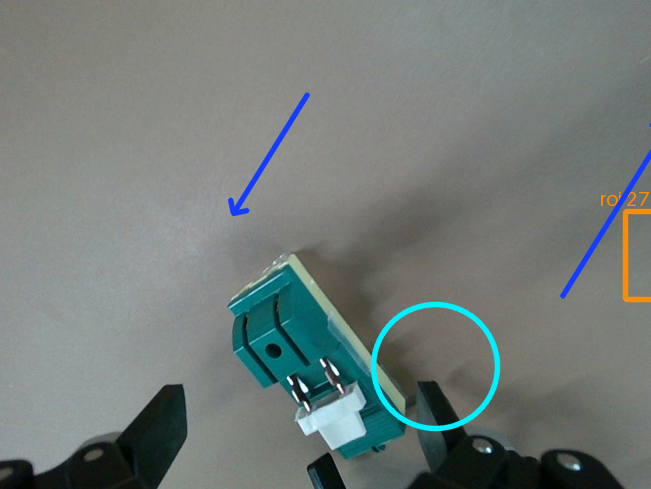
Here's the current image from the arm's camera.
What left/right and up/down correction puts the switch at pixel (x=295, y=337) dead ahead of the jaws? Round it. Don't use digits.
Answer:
Left one centimetre, then up one centimetre.
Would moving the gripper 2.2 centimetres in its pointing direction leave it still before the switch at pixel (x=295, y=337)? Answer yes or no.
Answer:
Yes.
